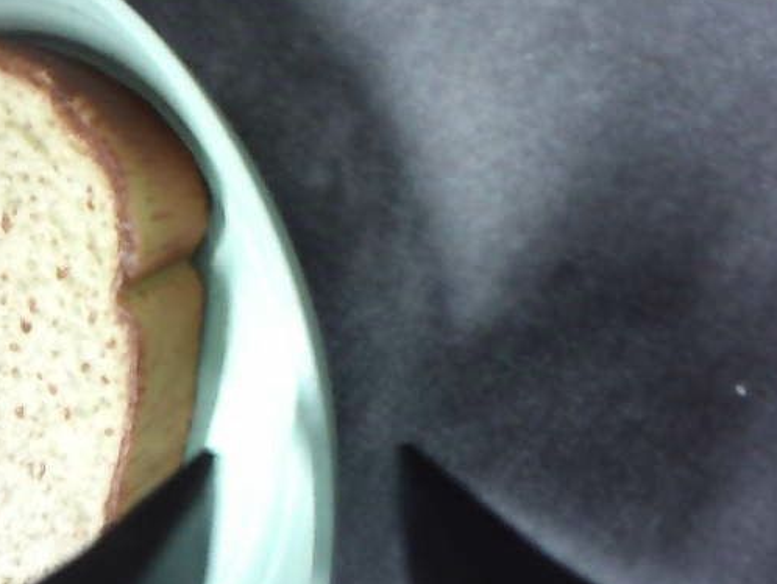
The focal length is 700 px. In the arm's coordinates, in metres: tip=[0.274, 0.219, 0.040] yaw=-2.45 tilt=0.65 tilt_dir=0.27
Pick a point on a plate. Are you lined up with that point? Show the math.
Plate: at (280, 398)
Spot straight below the gripper: (347, 450)
Error right in the image ≈ -0.012 m
Error up in the image ≈ 0.009 m
Image right, in the arm's axes = (cos(yaw), sin(yaw)) = (cos(-2.45), sin(-2.45)) = (-0.770, -0.638)
Image up, in the arm's axes = (-sin(yaw), cos(yaw)) = (0.638, -0.770)
Move = error right × image right + error up × image up = -0.012 × (-0.770, -0.638) + 0.009 × (0.638, -0.770) = (0.015, 0.001) m
New position = tip + move = (0.274, 0.219) + (0.015, 0.001) = (0.289, 0.220) m
Distance to move = √(0.015² + 0.001²) = 0.015 m
Lined up (within 0.02 m)? 0.015 < 0.02, so yes
